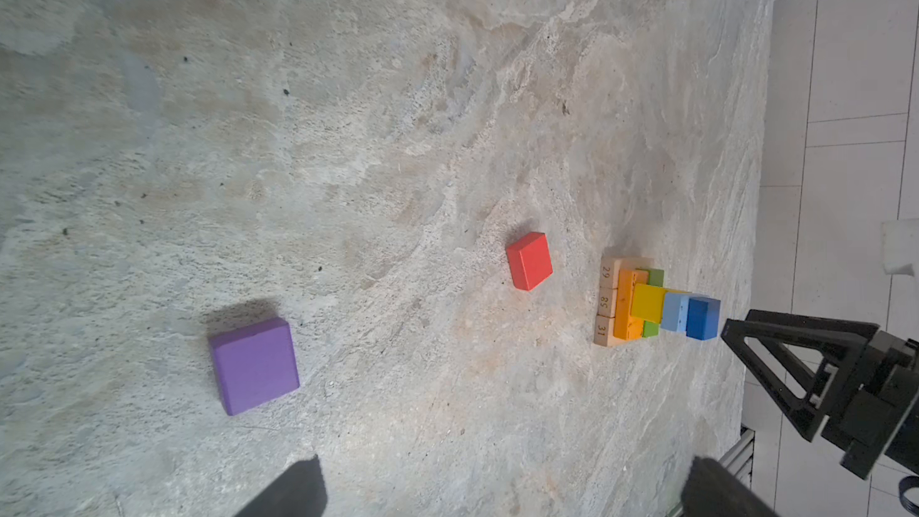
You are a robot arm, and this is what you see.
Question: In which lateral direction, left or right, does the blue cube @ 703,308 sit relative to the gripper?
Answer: Pretty sure it's right.

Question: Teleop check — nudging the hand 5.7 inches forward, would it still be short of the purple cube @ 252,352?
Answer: no

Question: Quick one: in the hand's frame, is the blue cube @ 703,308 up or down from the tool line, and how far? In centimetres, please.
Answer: It's 11.2 centimetres down.

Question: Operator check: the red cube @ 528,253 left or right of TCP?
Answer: I'd say right.

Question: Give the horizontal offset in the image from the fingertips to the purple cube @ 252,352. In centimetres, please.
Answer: 10.6 centimetres to the left, more or less.

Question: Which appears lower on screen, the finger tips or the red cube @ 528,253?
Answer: The finger tips are lower in the image.

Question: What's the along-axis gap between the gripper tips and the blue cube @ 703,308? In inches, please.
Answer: 8.6 inches from the fingertips.

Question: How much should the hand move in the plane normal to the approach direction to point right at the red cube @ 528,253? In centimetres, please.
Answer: You'd move 2.0 centimetres to the right and 5.4 centimetres down.

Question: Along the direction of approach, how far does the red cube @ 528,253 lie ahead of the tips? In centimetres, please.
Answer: Roughly 20.0 centimetres.

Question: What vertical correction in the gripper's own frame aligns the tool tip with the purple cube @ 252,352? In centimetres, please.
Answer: Move 3.3 centimetres down.

